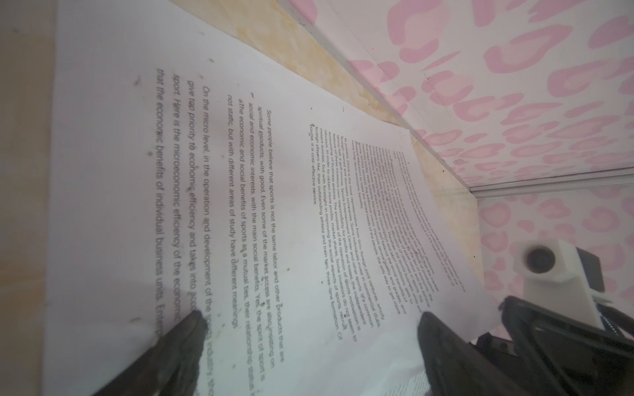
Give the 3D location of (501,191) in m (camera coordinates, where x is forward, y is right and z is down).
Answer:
(0.648, 0.561, -0.016)

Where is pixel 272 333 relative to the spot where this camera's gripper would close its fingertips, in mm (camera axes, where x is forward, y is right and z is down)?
(24, -19, 17)

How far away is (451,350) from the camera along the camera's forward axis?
0.236 feet

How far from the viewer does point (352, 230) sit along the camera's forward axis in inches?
7.05

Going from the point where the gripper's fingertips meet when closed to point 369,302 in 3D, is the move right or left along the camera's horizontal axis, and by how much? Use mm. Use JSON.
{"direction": "right", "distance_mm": 49}

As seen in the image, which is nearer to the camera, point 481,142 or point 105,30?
point 105,30

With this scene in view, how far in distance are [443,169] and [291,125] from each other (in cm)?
38.3

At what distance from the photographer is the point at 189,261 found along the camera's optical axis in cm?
9.8

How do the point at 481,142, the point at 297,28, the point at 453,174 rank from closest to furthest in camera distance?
1. the point at 297,28
2. the point at 481,142
3. the point at 453,174

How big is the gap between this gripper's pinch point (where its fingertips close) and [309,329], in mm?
48

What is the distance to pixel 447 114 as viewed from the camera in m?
0.336

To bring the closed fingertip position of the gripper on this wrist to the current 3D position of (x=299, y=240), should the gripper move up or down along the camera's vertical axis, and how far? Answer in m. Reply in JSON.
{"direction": "up", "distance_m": 0.026}

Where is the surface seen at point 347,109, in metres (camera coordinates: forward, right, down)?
(0.200, 0.034, -0.074)

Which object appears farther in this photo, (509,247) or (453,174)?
(509,247)

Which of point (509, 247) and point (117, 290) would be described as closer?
point (117, 290)

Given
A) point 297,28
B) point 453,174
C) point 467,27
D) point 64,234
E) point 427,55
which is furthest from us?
point 453,174

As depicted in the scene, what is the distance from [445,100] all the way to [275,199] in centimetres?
30.1

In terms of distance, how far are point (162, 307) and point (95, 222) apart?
3.8 cm

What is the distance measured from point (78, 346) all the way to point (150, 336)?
0.79 inches

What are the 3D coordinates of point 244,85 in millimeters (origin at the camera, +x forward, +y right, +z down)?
(126, -37, -59)

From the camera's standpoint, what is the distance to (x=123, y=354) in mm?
80

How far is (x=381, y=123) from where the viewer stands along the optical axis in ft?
0.804

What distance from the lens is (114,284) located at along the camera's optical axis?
0.080 metres

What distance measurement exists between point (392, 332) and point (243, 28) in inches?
8.87

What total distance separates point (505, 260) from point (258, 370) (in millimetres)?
800

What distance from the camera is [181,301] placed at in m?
0.095

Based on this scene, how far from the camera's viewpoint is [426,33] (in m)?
0.214
